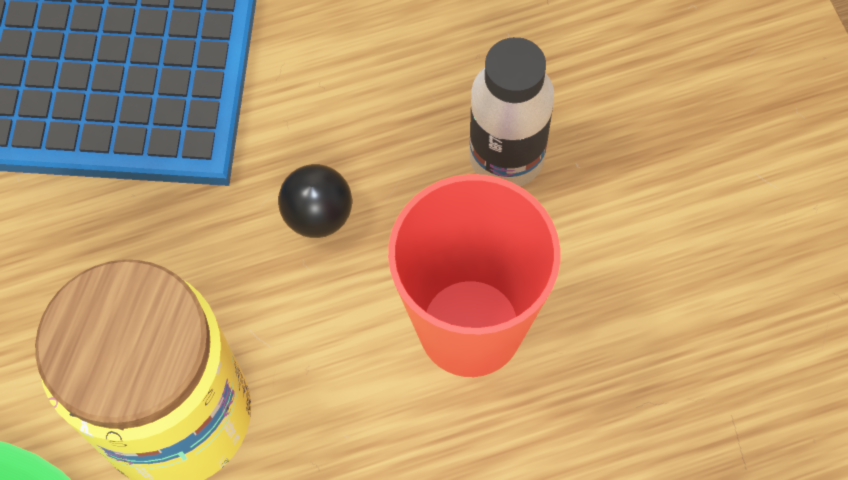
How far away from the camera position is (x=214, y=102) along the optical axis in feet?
2.430

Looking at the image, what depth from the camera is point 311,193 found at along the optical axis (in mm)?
694

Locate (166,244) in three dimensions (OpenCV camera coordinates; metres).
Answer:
(-0.141, 0.002, 0.727)

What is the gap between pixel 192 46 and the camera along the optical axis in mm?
755

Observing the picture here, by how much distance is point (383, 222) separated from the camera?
2.394 feet

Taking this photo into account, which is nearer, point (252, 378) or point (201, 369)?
point (201, 369)

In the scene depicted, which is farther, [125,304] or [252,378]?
[252,378]

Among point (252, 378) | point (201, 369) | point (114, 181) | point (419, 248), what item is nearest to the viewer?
point (201, 369)

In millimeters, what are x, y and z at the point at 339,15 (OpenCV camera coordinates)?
(-50, -132, 781)

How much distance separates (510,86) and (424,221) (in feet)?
0.258

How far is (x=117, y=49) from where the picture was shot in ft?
2.476

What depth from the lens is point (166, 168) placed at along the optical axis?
729mm

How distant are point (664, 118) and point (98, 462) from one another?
36.0 cm

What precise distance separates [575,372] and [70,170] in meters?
0.298

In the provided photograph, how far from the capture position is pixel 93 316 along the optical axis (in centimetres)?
57.8

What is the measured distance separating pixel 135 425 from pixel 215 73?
0.249 m

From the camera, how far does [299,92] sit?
0.761 m
